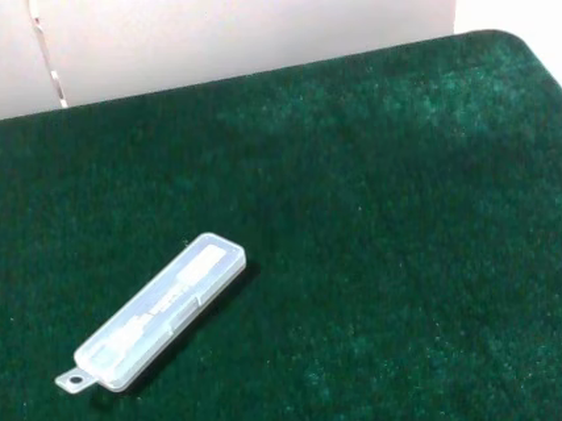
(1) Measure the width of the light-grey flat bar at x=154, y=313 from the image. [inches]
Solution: 1.5
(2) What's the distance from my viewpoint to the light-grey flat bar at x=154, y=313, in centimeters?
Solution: 48.6
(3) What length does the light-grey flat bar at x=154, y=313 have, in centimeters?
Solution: 13.9
